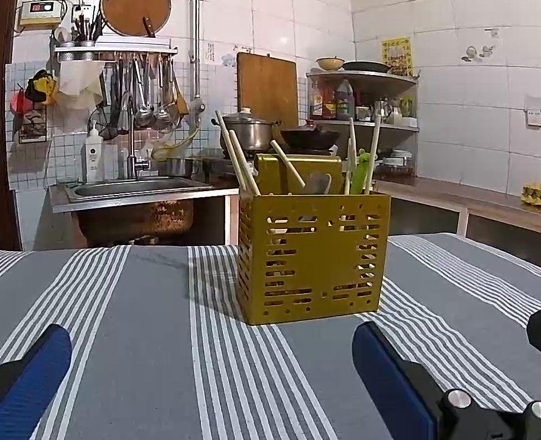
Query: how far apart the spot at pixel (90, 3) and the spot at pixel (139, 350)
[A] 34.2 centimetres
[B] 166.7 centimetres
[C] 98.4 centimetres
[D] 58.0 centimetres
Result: [B] 166.7 centimetres
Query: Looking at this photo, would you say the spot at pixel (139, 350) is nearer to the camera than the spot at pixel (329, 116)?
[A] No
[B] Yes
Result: [B] Yes
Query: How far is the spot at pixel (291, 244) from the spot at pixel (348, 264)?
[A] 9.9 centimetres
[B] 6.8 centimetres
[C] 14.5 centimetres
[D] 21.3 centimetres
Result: [B] 6.8 centimetres
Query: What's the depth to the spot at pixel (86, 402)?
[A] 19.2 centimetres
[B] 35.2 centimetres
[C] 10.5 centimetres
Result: [A] 19.2 centimetres
